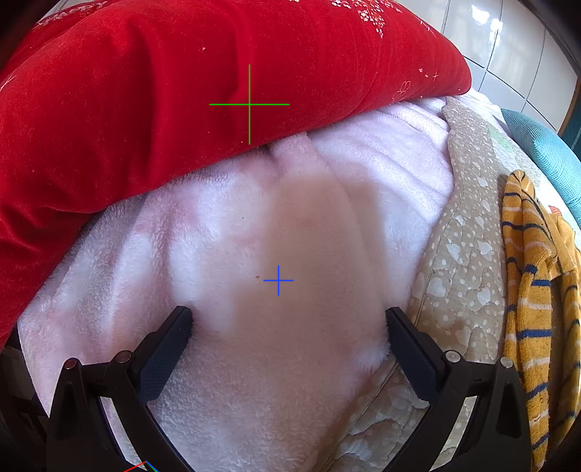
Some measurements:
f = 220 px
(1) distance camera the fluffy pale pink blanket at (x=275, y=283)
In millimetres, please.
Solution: 106 millimeters
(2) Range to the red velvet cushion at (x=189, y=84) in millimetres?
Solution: 71 millimeters
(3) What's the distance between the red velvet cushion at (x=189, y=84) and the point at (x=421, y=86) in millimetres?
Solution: 265 millimeters
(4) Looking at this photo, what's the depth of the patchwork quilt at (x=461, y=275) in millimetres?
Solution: 103 millimeters
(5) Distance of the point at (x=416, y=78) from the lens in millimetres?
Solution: 165 millimeters
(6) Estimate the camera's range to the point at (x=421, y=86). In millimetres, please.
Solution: 185 millimeters
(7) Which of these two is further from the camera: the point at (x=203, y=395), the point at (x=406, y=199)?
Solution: the point at (x=406, y=199)
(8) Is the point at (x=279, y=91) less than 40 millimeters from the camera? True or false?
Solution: false
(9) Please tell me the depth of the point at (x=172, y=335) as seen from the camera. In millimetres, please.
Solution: 78 millimeters
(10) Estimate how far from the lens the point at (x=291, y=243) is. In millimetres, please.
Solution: 115 millimeters
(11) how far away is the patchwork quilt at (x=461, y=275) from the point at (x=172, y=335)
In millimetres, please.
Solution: 155 millimeters
